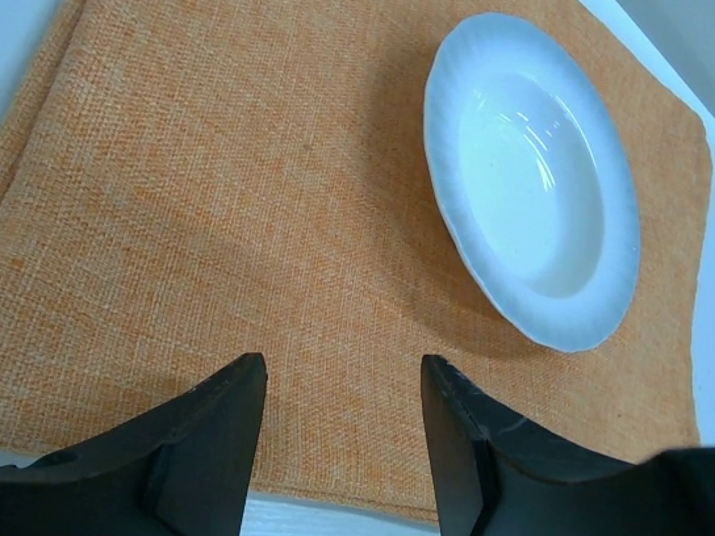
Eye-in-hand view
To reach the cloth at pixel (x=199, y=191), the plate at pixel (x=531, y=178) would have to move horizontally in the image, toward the left.
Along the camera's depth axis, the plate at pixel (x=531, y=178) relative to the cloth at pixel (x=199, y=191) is farther.
